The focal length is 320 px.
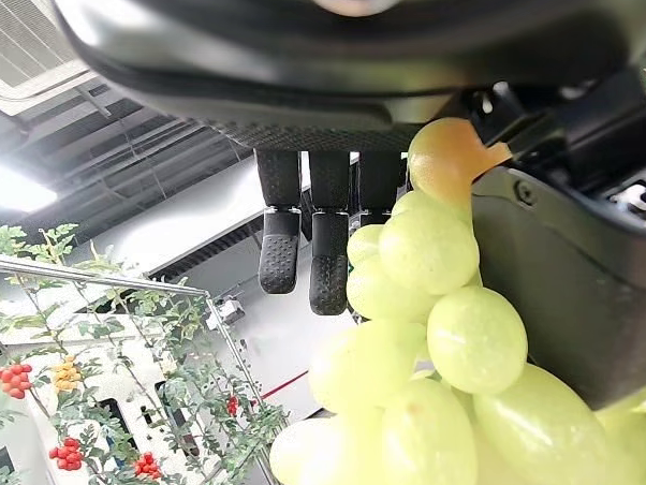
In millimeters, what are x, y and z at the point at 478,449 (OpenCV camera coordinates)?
(34, 45, 68)

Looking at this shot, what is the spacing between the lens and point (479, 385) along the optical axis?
6.3 cm

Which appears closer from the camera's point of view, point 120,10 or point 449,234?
point 120,10

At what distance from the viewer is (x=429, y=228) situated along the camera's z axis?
0.239 ft

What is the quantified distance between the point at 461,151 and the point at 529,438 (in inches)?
2.45

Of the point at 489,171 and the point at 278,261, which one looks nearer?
the point at 489,171

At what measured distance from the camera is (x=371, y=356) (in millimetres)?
78

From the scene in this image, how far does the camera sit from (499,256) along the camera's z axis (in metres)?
0.07

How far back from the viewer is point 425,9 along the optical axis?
0.04m

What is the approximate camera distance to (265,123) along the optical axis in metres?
0.07

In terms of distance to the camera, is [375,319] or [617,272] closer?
[617,272]

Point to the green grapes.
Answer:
(438, 333)

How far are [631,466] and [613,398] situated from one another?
0.02m

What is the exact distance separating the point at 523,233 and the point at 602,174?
0.02 m

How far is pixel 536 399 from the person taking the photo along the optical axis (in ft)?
0.21

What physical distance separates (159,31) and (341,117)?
3.1 centimetres

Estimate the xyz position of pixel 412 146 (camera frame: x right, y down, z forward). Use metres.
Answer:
(0.024, -0.026, 0.087)

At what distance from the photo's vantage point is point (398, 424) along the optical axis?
2.65 inches
